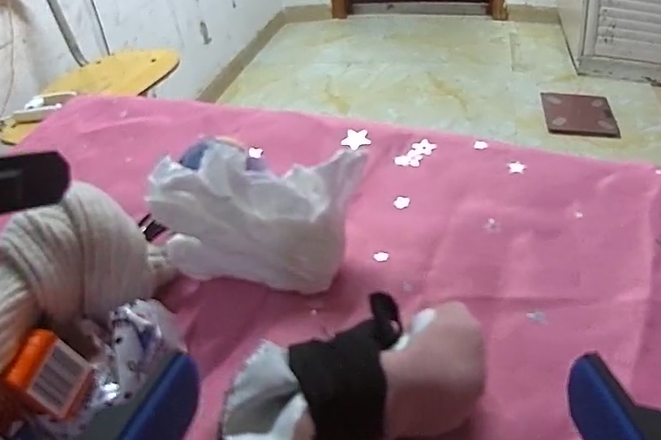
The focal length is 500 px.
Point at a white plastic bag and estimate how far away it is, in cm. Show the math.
Location: (236, 221)
Edge pixels: (147, 199), (344, 223)
Span in pixels = √((344 - 147)² + (223 - 199)²) = 198 px
True span ≈ 8.2 cm
Depth = focal length × true span / span in pixels = 500 × 8.2 / 198 = 20.7 cm
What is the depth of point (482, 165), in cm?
26.1
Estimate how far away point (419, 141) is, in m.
0.281
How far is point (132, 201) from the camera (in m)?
0.268
